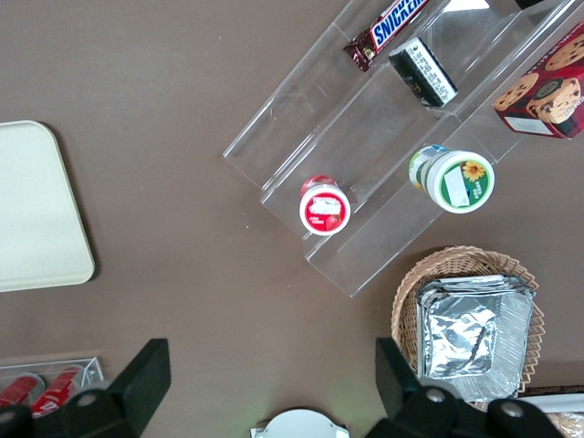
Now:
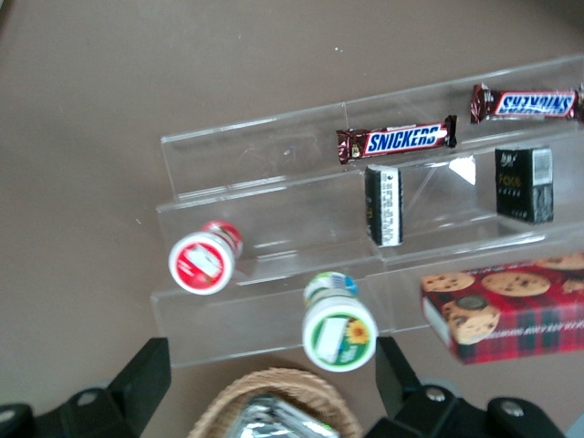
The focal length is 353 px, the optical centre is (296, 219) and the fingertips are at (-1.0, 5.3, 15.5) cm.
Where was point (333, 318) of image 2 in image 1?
[449, 172]
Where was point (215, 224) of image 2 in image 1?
[308, 182]
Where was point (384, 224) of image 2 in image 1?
[434, 86]
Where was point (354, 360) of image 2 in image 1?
[484, 191]
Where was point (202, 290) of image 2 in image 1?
[338, 228]
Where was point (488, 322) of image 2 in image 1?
[572, 91]
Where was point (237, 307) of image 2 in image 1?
[368, 225]
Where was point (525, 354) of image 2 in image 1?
out of view
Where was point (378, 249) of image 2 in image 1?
[442, 110]
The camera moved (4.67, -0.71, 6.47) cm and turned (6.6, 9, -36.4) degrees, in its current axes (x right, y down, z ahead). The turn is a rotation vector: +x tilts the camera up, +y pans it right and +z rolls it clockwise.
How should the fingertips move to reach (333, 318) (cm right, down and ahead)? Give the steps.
In image 1: (449, 172)
Lens distortion: small
With the camera's turn undone = (449, 172) rotated by (-6.6, -9, 36.4) degrees = (377, 290)
Parallax in x = 377 − 333 = 44 px
Pixels from centre = 377 − 296 = 81 px
Depth = (focal length × move right − pixels from centre × move ahead) / parallax = (353 × 4.67 − 81 × 6.47) / 44 = (1648.51 − 524.07) / 44 = 1124.44 / 44 = 25.6 cm
Right of the camera = (x − centre x) × depth / focal length = (333 − 296) × 25.6 / 353 = 2.7 cm
Down from the camera = (y − centre y) × depth / focal length = (318 − 219) × 25.6 / 353 = 7.2 cm
From the fingertips = (right, down, depth) − fingertips = (2.7, 7.2, 25.6) − (-1.0, 5.3, 15.5) = (3.7, 1.9, 10.1) cm
Between the fingers? no
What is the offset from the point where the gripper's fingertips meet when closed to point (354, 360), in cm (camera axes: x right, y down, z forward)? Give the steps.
In image 1: (484, 191)
Lens distortion: small
With the camera's turn undone = (484, 191) rotated by (-6.6, -9, 36.4) degrees = (392, 324)
Parallax in x = 392 − 354 = 38 px
Pixels from centre = 392 − 296 = 96 px
Depth = (focal length × move right − pixels from centre × move ahead) / parallax = (353 × 4.67 − 96 × 6.47) / 38 = (1648.51 − 621.12) / 38 = 1027.39 / 38 = 27.0 cm
Right of the camera = (x − centre x) × depth / focal length = (354 − 296) × 27.0 / 353 = 4.4 cm
Down from the camera = (y − centre y) × depth / focal length = (360 − 219) × 27.0 / 353 = 10.8 cm
From the fingertips = (right, down, depth) − fingertips = (4.4, 10.8, 27.0) − (-1.0, 5.3, 15.5) = (5.4, 5.5, 11.5) cm
Between the fingers? no
